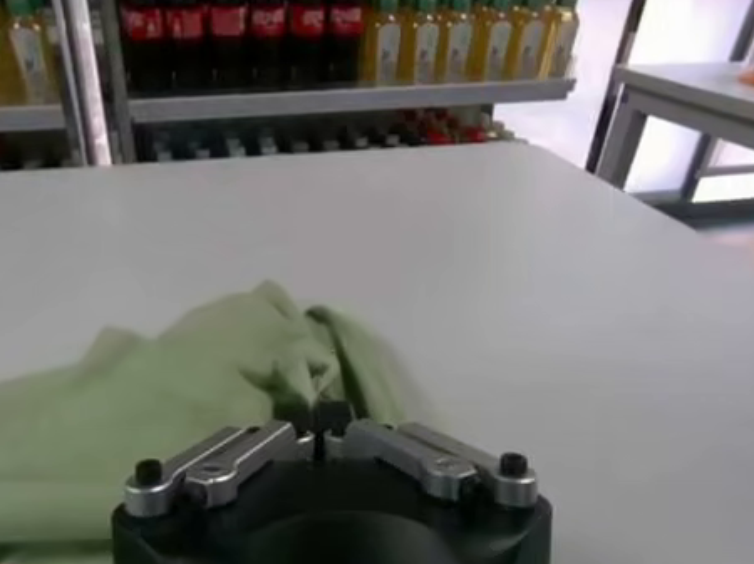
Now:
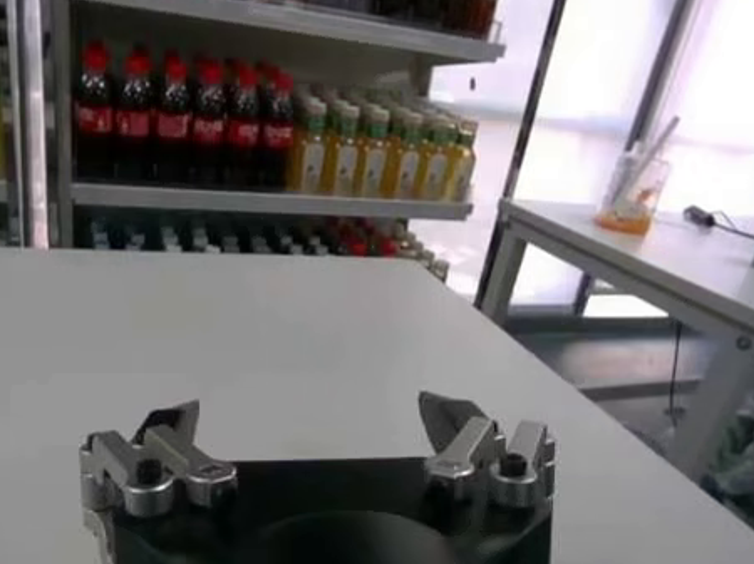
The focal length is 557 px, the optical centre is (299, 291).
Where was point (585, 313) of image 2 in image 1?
[694, 198]
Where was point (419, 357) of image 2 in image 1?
[566, 255]
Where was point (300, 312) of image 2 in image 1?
[409, 212]
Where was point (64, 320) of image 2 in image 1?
[140, 243]
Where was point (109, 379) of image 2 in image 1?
[201, 307]
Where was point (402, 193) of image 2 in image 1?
[492, 73]
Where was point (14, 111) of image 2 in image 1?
[59, 25]
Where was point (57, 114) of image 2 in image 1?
[105, 23]
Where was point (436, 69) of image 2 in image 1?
out of view
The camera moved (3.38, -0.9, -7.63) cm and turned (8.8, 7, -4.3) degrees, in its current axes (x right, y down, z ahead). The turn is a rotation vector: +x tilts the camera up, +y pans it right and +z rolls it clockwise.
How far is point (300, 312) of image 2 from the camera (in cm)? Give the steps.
Match in image 1: (409, 212)
Lens distortion: small
Without the rotation = (409, 212) rotated by (-8.8, -7, 4.3) degrees = (341, 304)
Disparity in x = 341 − 300 = 41 px
Pixels from centre = 341 − 299 = 42 px
Depth = (focal length × move right − pixels from centre × move ahead) ÷ disparity = (557 × 3.38 − 42 × (-7.63)) ÷ 41 = (1882.66 − (-320.46)) ÷ 41 = 2203.12 ÷ 41 = 53.7 cm
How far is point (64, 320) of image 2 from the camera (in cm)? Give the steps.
Match in image 1: (140, 243)
Lens distortion: small
Without the rotation = (140, 243) rotated by (-8.8, -7, 4.3) degrees = (65, 314)
Disparity in y = 314 − 320 = -6 px, too small to triangulate
Estimated depth ≈ 44.9 cm
